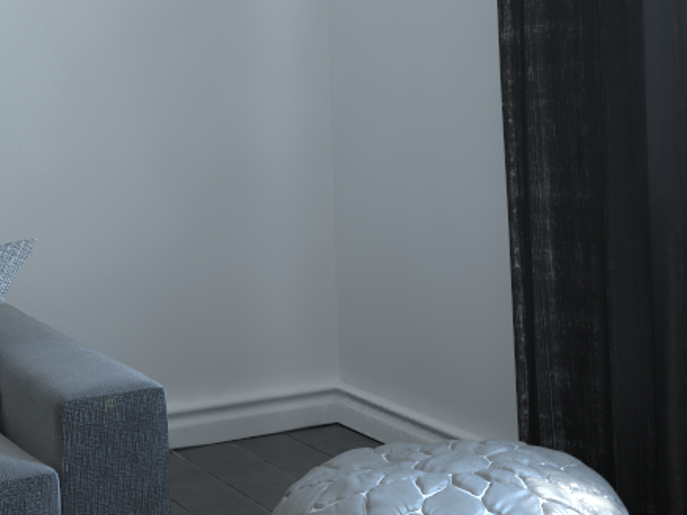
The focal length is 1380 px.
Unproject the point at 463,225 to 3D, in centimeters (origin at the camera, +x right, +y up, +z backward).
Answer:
(31, 9, -366)

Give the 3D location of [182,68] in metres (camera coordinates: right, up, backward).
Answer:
(-0.45, 0.53, -3.90)

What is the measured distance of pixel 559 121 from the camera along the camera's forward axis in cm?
306

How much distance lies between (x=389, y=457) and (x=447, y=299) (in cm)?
107

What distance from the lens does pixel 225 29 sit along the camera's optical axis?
3.95 meters

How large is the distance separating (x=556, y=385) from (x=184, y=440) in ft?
4.14

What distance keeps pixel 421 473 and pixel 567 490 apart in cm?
25

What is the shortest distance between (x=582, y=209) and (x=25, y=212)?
152 centimetres

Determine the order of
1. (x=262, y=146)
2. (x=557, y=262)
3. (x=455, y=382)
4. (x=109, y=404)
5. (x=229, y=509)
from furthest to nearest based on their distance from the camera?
(x=262, y=146)
(x=455, y=382)
(x=229, y=509)
(x=557, y=262)
(x=109, y=404)

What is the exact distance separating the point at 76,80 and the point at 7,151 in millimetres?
273

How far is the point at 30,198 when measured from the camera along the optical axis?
146 inches

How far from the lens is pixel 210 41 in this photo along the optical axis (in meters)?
3.94

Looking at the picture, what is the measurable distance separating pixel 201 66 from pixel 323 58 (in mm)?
407

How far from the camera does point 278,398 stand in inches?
164

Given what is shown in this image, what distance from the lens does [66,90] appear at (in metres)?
3.73

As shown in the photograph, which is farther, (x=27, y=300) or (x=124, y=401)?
(x=27, y=300)

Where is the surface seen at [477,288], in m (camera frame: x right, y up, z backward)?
(0.34, -0.07, -3.64)

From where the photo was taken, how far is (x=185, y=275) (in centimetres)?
398

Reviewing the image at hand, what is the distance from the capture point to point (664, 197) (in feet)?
9.19

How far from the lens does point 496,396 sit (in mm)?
3626

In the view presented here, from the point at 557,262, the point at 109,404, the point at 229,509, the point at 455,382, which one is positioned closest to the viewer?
the point at 109,404

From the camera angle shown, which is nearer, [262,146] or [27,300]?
[27,300]

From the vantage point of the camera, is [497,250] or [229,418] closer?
[497,250]
